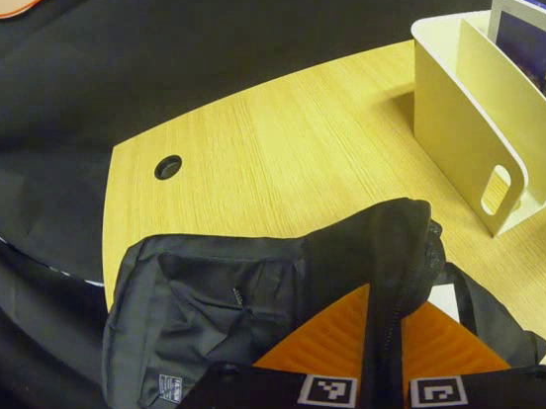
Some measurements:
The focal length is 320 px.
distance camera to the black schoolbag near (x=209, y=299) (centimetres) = 33.7
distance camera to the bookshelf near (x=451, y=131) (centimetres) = 31.5
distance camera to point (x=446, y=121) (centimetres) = 31.6
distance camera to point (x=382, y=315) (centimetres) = 10.9
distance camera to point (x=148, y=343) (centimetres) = 30.6
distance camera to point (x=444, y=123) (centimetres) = 32.2
